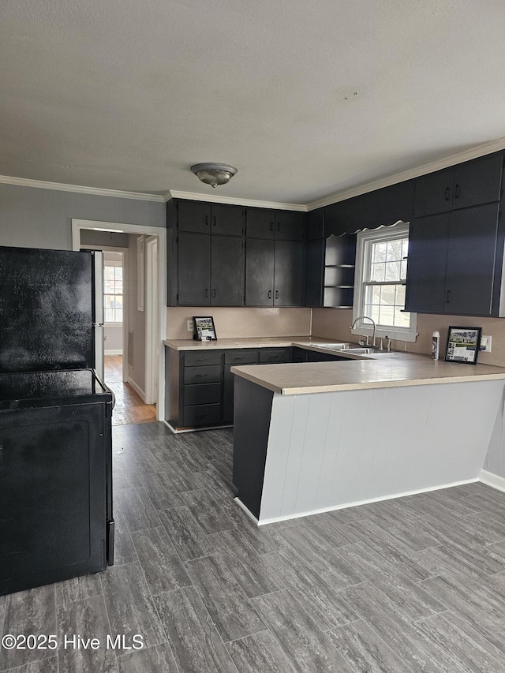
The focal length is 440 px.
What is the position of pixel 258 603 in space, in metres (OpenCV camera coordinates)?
(0.03, 1.22, 2.01)

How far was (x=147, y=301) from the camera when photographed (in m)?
5.38

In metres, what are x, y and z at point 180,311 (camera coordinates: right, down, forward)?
(-0.81, -0.28, 4.95)

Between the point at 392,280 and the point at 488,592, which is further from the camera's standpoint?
the point at 392,280

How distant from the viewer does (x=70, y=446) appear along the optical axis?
210 centimetres

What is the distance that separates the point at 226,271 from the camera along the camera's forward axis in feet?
16.0

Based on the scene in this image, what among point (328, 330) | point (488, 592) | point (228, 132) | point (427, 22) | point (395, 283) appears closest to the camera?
point (427, 22)

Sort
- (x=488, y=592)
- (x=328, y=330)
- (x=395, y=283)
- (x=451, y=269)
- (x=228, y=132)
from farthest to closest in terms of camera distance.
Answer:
(x=328, y=330) > (x=395, y=283) > (x=451, y=269) > (x=228, y=132) > (x=488, y=592)

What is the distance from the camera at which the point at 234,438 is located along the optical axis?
3.09m

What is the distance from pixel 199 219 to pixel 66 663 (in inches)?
154

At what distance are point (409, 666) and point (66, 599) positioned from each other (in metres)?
1.49

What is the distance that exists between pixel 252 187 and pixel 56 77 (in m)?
2.35

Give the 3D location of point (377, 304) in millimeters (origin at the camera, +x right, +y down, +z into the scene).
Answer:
(1319, -333, 4641)

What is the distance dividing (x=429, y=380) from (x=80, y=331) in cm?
225

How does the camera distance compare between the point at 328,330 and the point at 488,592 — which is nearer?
the point at 488,592

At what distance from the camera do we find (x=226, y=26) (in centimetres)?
176

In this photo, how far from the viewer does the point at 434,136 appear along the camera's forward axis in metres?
2.89

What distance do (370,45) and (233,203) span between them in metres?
3.04

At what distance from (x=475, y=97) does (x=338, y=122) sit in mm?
744

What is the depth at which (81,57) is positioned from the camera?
200 cm

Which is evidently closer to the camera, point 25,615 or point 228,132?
point 25,615

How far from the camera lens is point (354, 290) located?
4910mm

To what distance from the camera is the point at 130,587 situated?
83.1 inches
